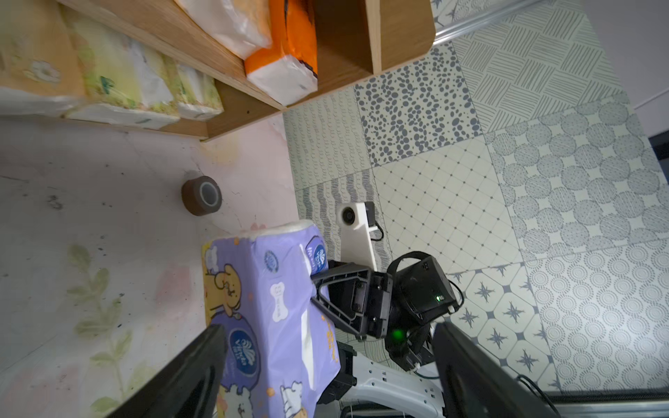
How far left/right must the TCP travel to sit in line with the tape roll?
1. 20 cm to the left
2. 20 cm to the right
1.
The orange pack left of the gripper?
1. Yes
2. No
1.
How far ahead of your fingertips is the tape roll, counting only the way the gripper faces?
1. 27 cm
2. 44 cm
1.
